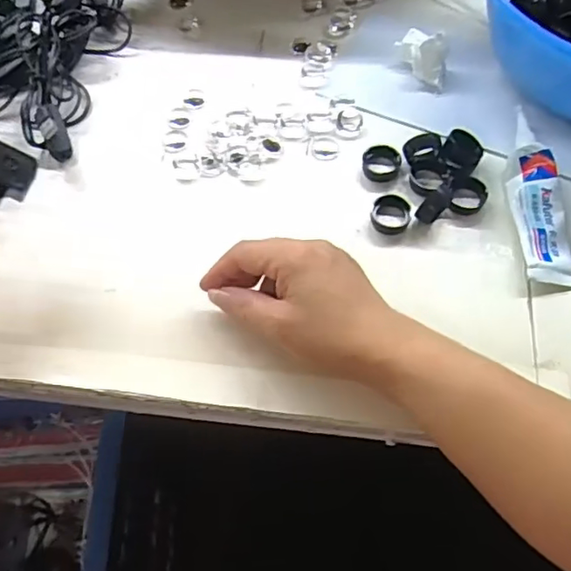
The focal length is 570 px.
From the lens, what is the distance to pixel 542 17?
461mm

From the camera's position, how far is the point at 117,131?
46.1cm

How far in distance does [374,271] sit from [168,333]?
0.477ft

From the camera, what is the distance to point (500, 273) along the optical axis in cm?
38.1

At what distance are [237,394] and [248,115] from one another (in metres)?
0.228

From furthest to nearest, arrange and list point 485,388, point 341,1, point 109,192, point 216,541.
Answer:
point 216,541, point 341,1, point 109,192, point 485,388

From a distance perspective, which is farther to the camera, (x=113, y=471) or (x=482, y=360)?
(x=113, y=471)

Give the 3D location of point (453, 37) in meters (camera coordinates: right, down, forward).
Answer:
(0.150, -0.221, 0.508)

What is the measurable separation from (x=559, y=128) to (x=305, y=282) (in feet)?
0.867

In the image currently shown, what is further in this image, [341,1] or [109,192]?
[341,1]

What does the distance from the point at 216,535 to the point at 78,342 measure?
51.4 centimetres

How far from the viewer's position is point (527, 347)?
35.8 cm

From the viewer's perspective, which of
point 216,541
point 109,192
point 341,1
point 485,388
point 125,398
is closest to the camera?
point 485,388

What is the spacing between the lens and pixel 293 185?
42.5 centimetres

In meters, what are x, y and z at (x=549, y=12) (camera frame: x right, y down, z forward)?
(0.213, -0.220, 0.459)

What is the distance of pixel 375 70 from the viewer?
487 mm

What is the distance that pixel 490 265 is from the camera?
38.5 cm

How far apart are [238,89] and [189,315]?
21.0 centimetres

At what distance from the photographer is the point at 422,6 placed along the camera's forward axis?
20.86 inches

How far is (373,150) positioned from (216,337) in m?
0.187

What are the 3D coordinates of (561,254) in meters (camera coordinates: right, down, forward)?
(0.186, -0.021, 0.383)

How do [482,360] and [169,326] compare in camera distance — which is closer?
[482,360]

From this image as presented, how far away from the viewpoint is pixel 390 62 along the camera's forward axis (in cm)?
49.4
